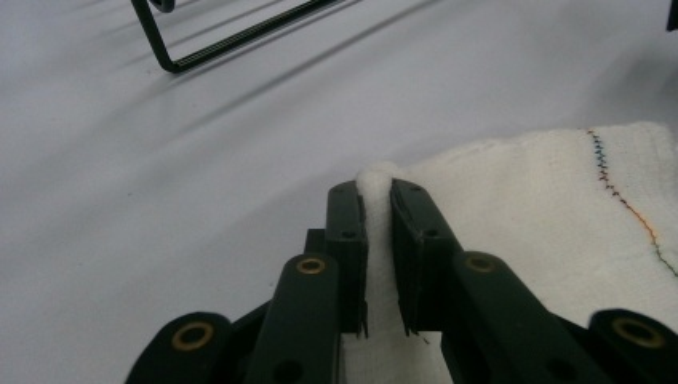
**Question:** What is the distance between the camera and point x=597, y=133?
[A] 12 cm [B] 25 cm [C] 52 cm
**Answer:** [A] 12 cm

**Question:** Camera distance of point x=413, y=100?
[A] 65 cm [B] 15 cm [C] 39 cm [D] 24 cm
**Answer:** [B] 15 cm

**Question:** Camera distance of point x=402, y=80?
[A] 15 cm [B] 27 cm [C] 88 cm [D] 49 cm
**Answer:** [A] 15 cm

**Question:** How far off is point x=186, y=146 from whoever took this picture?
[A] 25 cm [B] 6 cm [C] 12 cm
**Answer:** [C] 12 cm

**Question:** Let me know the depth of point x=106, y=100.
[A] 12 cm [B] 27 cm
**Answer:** [A] 12 cm

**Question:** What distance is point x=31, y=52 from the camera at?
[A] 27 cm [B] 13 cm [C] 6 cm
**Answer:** [B] 13 cm

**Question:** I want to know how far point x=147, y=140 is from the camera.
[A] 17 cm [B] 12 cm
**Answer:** [B] 12 cm

